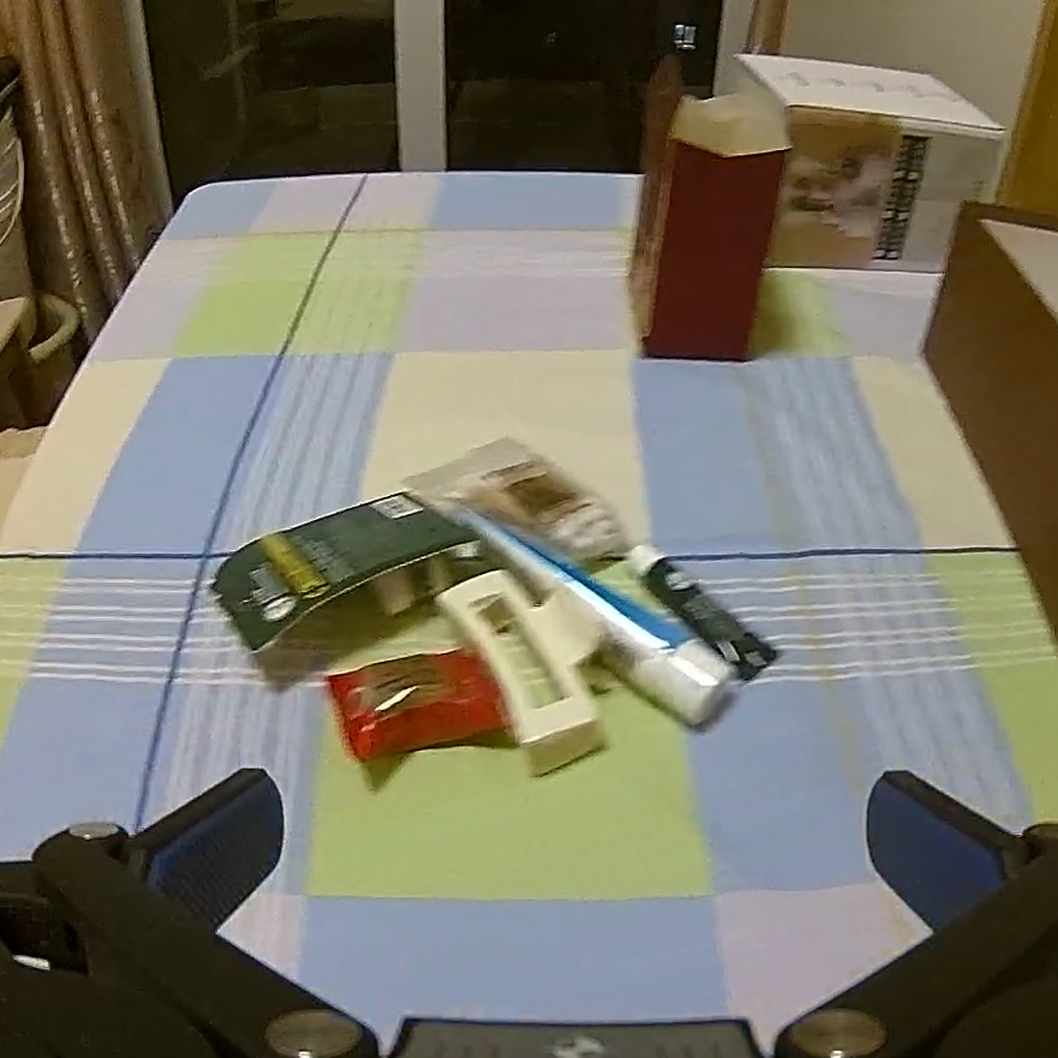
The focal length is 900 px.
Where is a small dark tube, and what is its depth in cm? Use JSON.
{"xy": [705, 614], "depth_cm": 39.8}
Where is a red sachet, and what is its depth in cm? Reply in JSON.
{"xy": [419, 704], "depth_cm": 33.4}
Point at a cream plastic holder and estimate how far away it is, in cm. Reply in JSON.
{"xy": [525, 686], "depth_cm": 34.2}
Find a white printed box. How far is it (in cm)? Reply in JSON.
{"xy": [873, 163], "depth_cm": 58.0}
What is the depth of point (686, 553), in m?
0.431
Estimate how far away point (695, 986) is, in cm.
28.3
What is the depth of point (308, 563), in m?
0.382
